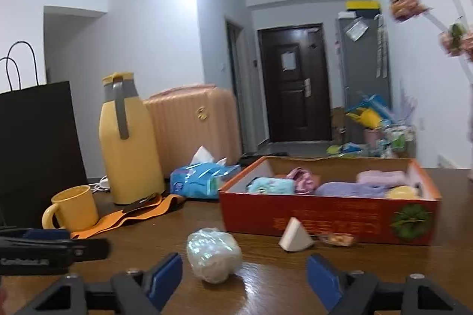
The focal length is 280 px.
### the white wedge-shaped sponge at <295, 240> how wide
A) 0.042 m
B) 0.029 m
A

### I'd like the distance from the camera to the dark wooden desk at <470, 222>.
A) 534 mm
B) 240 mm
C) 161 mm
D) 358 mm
D

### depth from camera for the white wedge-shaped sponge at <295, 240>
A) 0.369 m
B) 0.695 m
A

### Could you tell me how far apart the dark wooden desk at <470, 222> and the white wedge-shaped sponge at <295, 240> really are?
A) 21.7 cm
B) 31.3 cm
B

